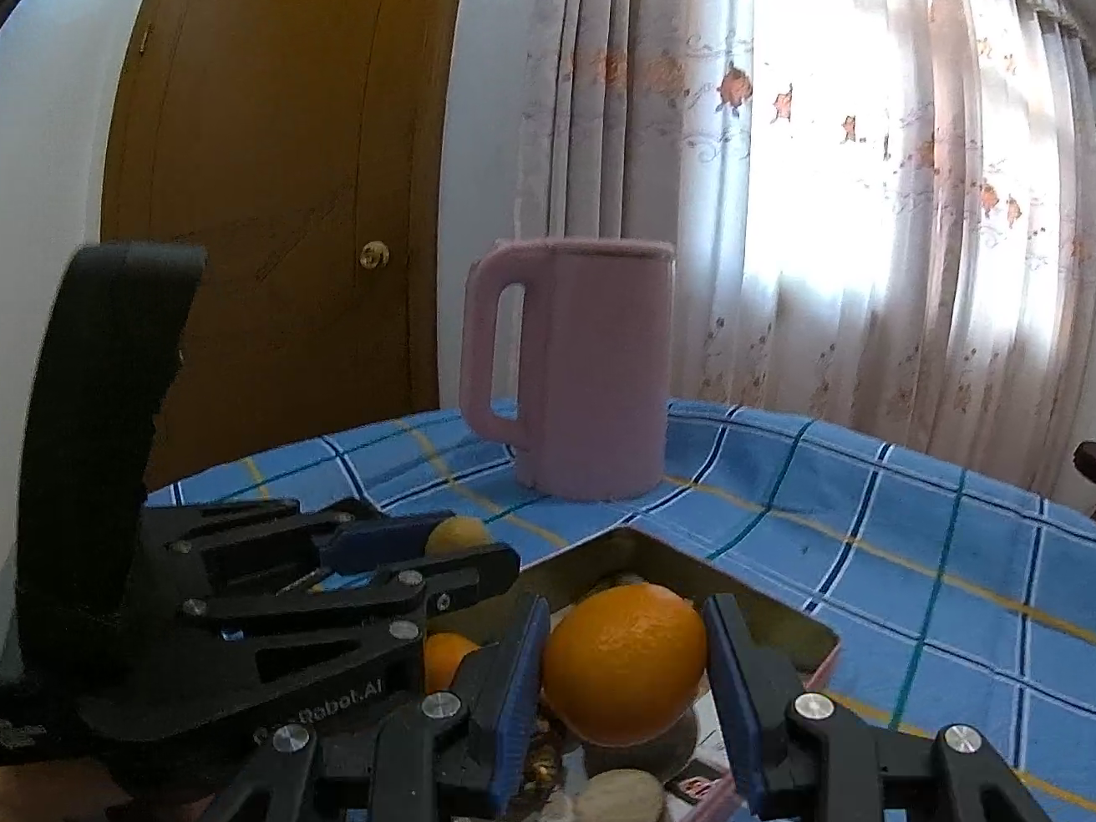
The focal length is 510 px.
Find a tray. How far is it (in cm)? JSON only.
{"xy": [792, 619], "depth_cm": 23.6}
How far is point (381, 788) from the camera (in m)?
0.055
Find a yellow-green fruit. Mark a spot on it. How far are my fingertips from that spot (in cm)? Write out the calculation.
Where the fingertips would meet: at (625, 616), depth ~ 12.9 cm
Yellow-green fruit: at (459, 535), depth ~ 17.1 cm
Forward = object depth - fingertip depth = 17.1 - 12.9 = 4.2 cm
Right of the fingertips ~ -5.7 cm
Down from the fingertips ~ -1.5 cm
Distance = sqrt(forward**2 + right**2 + down**2) = sqrt(4.2**2 + (-5.7)**2 + (-1.5)**2) = 7.2 cm
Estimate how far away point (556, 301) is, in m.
0.375
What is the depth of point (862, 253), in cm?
112.3
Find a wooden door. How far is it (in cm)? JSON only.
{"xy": [282, 193], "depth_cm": 71.2}
